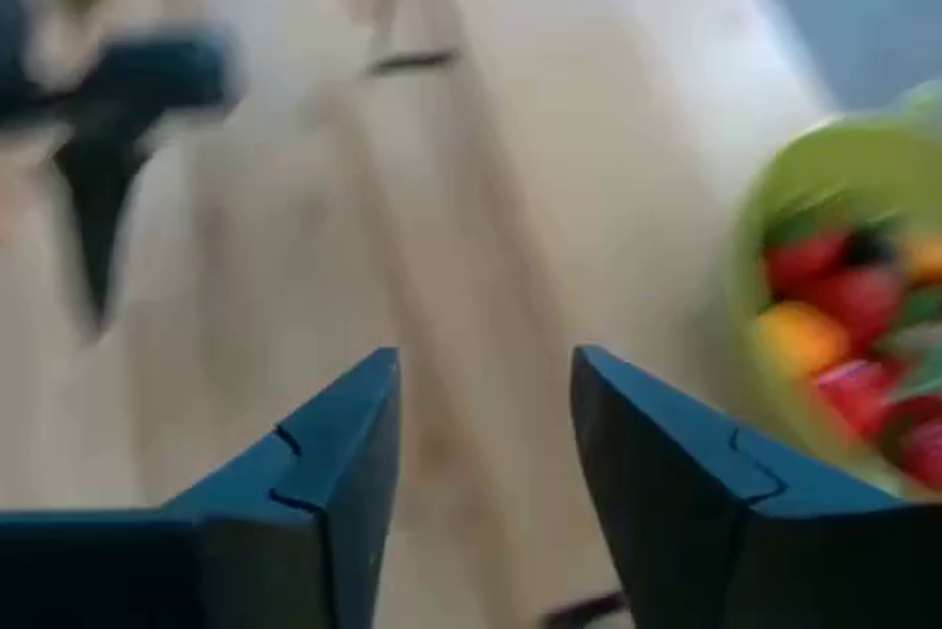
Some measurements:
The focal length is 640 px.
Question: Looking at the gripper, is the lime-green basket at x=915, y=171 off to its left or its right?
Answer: Confirmed: right.

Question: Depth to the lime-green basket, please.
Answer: I'd say 256mm.

